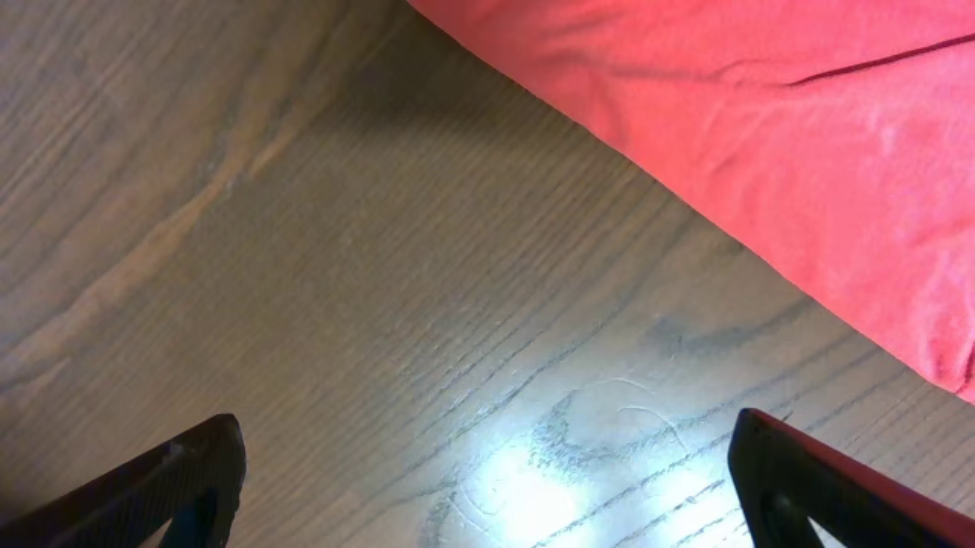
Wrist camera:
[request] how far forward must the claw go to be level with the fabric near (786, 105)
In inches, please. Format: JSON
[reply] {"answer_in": 5.9}
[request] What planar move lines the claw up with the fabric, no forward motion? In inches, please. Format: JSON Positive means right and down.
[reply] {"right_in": 5.1, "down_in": -1.9}
